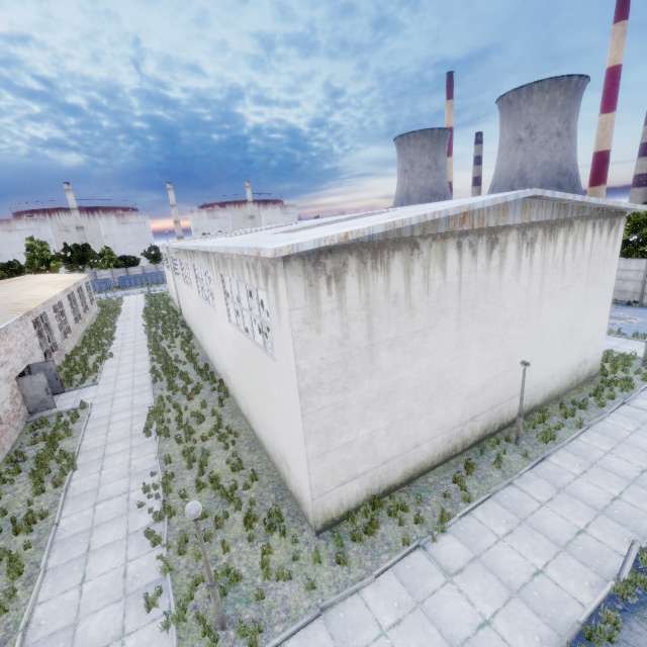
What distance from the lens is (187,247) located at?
56.9ft

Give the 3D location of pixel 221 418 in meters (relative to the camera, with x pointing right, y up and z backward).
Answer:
(-4.91, -4.57, -15.64)

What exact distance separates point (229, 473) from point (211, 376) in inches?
361

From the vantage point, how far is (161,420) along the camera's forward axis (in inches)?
616

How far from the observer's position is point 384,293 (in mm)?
8602

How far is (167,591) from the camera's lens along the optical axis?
8.14 m

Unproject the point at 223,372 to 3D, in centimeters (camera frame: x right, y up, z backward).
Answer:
(-557, -274, -1811)

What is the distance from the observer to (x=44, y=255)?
6475 cm

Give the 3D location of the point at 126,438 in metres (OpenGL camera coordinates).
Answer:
(-8.98, -5.24, -14.77)

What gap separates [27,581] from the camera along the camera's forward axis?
28.6ft

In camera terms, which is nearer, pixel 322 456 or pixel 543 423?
pixel 322 456

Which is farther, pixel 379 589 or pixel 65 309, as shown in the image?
pixel 65 309

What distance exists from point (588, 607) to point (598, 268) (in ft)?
42.0

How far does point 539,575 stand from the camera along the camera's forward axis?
7773mm

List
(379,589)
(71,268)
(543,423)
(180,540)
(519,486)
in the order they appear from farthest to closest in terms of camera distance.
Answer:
(71,268) → (543,423) → (519,486) → (180,540) → (379,589)

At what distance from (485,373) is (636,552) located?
5633 millimetres

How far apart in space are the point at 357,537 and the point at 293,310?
645 cm

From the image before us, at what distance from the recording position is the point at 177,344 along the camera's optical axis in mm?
27547

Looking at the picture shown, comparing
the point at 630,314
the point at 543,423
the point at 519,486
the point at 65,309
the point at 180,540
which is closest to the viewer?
the point at 180,540

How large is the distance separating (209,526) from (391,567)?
17.9ft

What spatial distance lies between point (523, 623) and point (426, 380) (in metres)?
5.73

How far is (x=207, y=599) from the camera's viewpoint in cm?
788

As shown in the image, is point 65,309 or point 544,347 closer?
point 544,347
